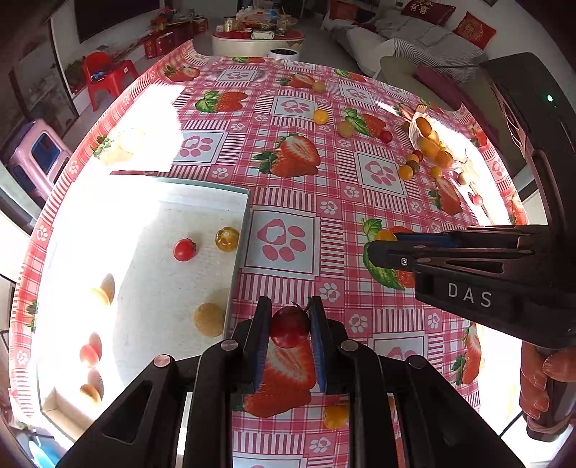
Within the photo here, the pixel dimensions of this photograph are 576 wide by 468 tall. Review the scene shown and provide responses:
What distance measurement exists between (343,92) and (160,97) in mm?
359

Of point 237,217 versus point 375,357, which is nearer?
point 375,357

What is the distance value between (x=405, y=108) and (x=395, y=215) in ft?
1.136

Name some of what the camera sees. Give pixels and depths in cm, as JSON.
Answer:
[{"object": "red cherry tomato", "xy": [289, 326], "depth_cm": 10.6}, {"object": "grey tray", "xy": [238, 252], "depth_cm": 16.6}]

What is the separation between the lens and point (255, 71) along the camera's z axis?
36.1 centimetres

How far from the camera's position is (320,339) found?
0.273ft

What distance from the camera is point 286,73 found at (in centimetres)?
37.1

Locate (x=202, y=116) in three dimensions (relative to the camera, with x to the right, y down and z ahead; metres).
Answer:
(-0.133, -0.197, 0.277)

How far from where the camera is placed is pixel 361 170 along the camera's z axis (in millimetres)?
270

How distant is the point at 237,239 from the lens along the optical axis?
18.6 cm

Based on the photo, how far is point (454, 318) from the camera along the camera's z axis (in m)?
0.204

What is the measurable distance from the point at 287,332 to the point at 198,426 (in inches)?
2.73

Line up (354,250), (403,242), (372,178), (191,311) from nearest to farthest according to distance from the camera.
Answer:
(403,242), (191,311), (354,250), (372,178)

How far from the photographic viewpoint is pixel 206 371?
6.1 centimetres

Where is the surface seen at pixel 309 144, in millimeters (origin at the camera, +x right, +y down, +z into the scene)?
(25, -135, 275)

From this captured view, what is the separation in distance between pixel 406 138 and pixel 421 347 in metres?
0.342

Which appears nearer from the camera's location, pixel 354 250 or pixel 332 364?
pixel 332 364

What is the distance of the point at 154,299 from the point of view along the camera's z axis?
0.545ft
